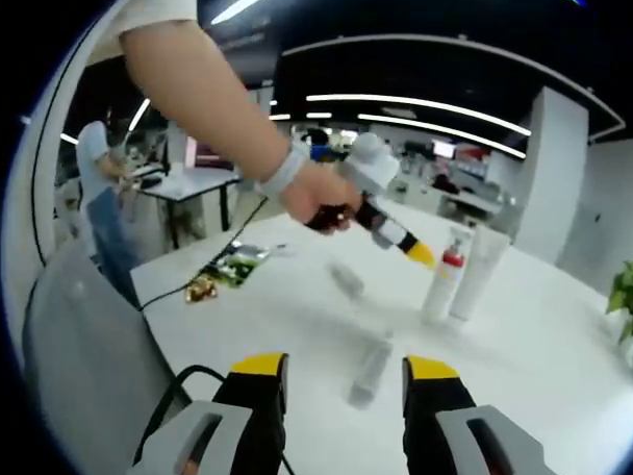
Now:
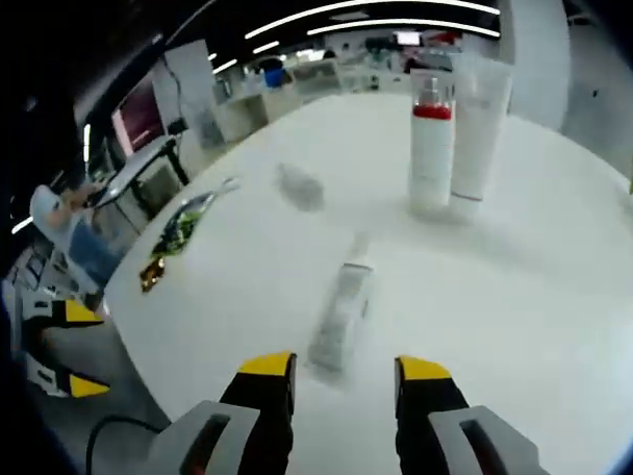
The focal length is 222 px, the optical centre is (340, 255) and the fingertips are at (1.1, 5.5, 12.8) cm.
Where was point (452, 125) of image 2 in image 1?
[462, 270]
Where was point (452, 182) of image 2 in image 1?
[452, 307]
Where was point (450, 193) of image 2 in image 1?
[449, 313]
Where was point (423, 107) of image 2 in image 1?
[448, 256]
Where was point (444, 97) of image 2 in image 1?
[462, 251]
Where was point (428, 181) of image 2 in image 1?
[438, 303]
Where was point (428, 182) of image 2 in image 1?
[438, 304]
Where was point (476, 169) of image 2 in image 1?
[469, 300]
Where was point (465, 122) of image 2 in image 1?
[471, 270]
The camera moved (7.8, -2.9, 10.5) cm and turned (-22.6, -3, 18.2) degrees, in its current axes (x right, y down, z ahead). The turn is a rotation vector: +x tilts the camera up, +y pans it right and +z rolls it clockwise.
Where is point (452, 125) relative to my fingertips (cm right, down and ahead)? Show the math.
Match in image 1: (462, 270)
Lens distortion: noticeable, but triangulation still works here
Corrected for the turn = (462, 270) rotated by (22.6, 3, -18.2) degrees = (473, 133)
Parallax in x = 473 - 452 = 21 px
Pixels from centre = 473 - 340 = 133 px
Depth = (focal length * move right - pixels from centre * move ahead) / parallax = (222 * 7.8 - 133 * 10.5) / 21 = (1731.6 - 1396.5) / 21 = 335.1 / 21 = 16.0 cm
Right of the camera ~ 10.4 cm
Down from the camera ~ -12.0 cm
Offset = (right, down, depth) - fingertips = (10.4, -12.0, 16.0) - (1.1, 5.5, 12.8) = (9.3, -17.5, 3.2) cm
If I closed now, would that point be between the fingertips? no
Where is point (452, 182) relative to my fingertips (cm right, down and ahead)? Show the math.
Match in image 1: (452, 307)
Lens distortion: too large to triangulate
Depth by eye ~ 20.6 cm
Right of the camera ~ 12.0 cm
Down from the camera ~ -7.8 cm
Offset = (right, down, depth) - fingertips = (12.0, -7.8, 20.6) - (1.1, 5.5, 12.8) = (10.9, -13.3, 7.8) cm
If I closed now, would that point be between the fingertips? no
